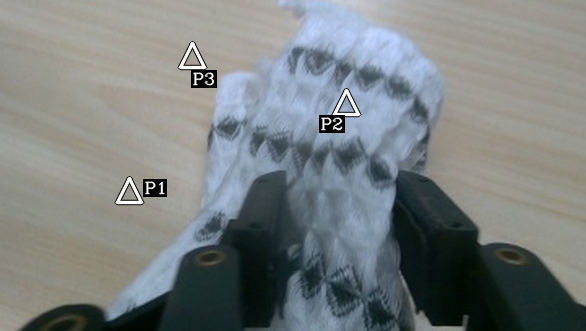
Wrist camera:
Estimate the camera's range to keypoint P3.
Approximately 0.179 m.

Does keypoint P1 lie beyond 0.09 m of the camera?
Yep.

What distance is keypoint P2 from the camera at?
Approximately 0.101 m.

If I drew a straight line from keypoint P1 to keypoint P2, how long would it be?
Approximately 0.097 m.

